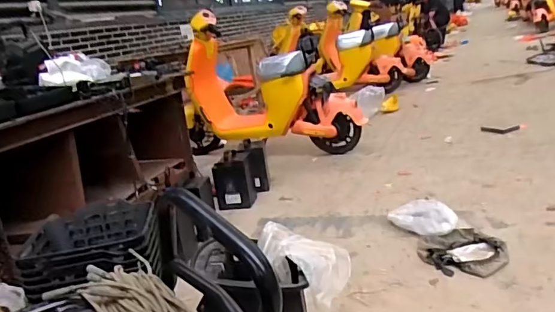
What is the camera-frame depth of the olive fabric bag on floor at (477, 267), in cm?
173.0
